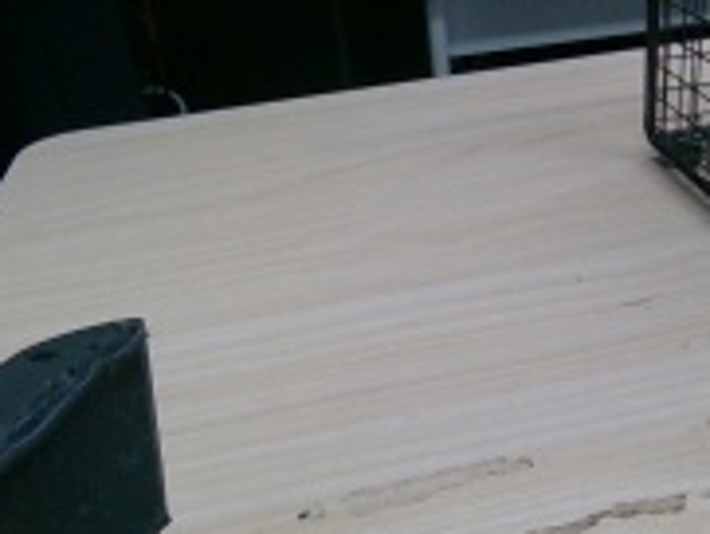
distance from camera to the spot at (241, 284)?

314 mm

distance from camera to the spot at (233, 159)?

421 mm

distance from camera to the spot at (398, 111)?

445 mm

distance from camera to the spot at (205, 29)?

1806 mm

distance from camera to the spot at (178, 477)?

228 mm

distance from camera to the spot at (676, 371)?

229 mm

